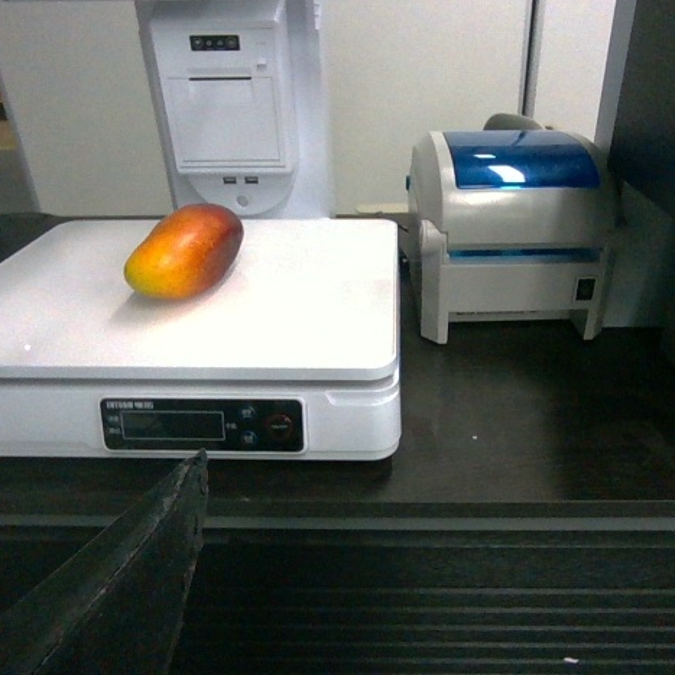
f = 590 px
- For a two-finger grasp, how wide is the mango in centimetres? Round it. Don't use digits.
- Six centimetres
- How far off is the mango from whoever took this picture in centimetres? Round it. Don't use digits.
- Forty-two centimetres
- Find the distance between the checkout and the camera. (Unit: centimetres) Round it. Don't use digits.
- Forty-two centimetres
